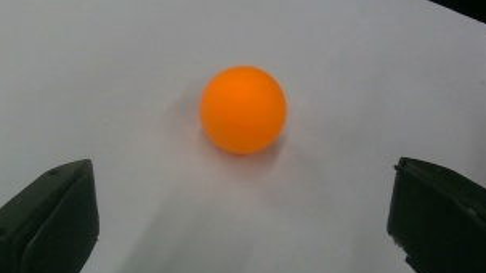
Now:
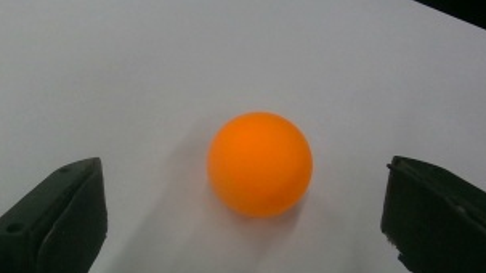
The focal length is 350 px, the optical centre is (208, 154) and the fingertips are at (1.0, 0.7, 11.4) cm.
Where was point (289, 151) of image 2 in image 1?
[266, 94]
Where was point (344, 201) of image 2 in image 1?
[318, 146]
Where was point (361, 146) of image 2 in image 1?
[334, 104]
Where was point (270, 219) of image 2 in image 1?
[254, 159]
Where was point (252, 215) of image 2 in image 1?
[239, 153]
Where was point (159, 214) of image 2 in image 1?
[157, 165]
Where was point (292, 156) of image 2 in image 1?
[269, 98]
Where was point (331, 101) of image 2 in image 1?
[308, 67]
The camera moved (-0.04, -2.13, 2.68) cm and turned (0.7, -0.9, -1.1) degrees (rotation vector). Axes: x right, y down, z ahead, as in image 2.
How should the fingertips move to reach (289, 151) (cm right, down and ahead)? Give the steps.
Match in image 1: (266, 94)
Lens distortion: small
Without the rotation = (266, 94) rotated by (-0.7, 0.9, 1.1) degrees = (273, 99)
Shift in y = 99 − 151 = -52 px
Pixels from centre = 99 − 154 = -55 px
Depth = (focal length × move down − pixels from centre × move ahead) ÷ shift = (350 × (-2.13) − (-55) × 2.68) ÷ (-52) = (-745.5 − (-147.4)) ÷ (-52) = -598.1 ÷ (-52) = 11.5 cm
Right of the camera = (x − centre x) × depth ÷ focal length = (289 − 208) × 11.5 ÷ 350 = 2.7 cm
Down from the camera = (y − centre y) × depth ÷ focal length = (151 − 154) × 11.5 ÷ 350 = -0.1 cm
From the fingertips = (right, down, depth) − fingertips = (2.7, -0.1, 11.5) − (1.0, 0.7, 11.4) = (1.7, -0.8, 0.1) cm
Between the fingers? yes
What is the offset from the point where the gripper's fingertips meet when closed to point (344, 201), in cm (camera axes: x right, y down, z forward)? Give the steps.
Match in image 1: (318, 146)
Lens distortion: small
Without the rotation = (318, 146) rotated by (-0.7, 0.9, 1.1) degrees = (324, 152)
Shift in y = 152 − 201 = -49 px
Pixels from centre = 152 − 154 = -2 px
Depth = (focal length × move down − pixels from centre × move ahead) ÷ shift = (350 × (-2.13) − (-2) × 2.68) ÷ (-49) = (-745.5 − (-5.36)) ÷ (-49) = -740.14 ÷ (-49) = 15.1 cm
Right of the camera = (x − centre x) × depth ÷ focal length = (344 − 208) × 15.1 ÷ 350 = 5.9 cm
Down from the camera = (y − centre y) × depth ÷ focal length = (201 − 154) × 15.1 ÷ 350 = 2.0 cm
From the fingertips = (right, down, depth) − fingertips = (5.9, 2.0, 15.1) − (1.0, 0.7, 11.4) = (4.9, 1.3, 3.7) cm
Between the fingers? no
